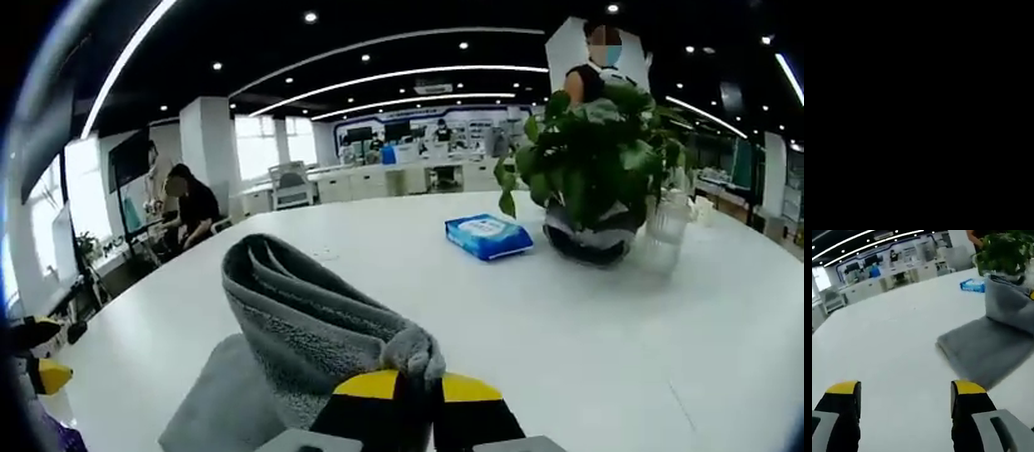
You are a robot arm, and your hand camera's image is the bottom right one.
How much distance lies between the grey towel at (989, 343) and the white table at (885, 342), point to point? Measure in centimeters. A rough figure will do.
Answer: approx. 31 cm
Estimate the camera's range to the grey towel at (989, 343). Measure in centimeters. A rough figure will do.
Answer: approx. 31 cm
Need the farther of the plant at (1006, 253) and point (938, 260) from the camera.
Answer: point (938, 260)
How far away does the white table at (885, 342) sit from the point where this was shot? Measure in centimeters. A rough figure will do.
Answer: approx. 44 cm
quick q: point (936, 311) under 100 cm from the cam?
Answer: yes
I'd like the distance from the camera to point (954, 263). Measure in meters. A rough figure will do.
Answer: approx. 2.23 m
